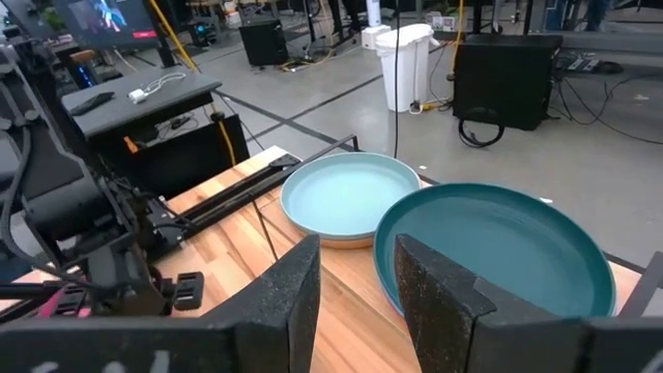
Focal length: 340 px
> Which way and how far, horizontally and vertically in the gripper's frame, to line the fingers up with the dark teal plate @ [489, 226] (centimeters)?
right: 16.1 and down: 10.8
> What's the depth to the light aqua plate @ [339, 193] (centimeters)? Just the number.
49.1
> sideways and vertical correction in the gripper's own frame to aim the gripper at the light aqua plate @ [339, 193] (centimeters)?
right: 0.3 and down: 12.3
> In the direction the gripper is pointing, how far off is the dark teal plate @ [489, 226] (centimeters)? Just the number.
22.6
